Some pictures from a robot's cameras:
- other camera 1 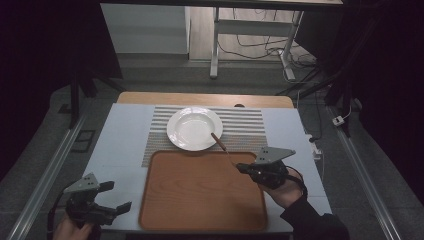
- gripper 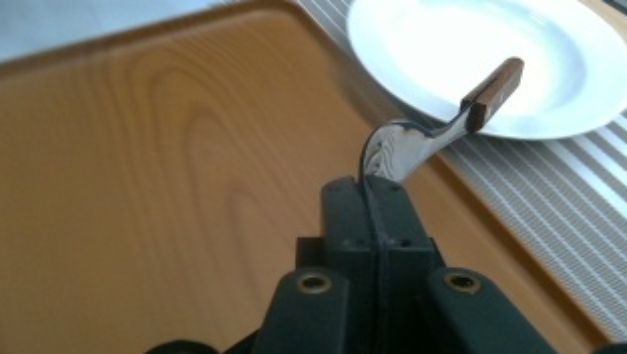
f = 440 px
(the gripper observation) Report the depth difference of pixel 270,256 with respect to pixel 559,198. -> About -37 mm.
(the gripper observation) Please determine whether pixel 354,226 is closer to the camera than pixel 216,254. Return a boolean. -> true
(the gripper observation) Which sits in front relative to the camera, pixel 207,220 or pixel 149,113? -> I'd say pixel 207,220.
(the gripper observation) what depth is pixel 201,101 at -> It's 310 mm away.
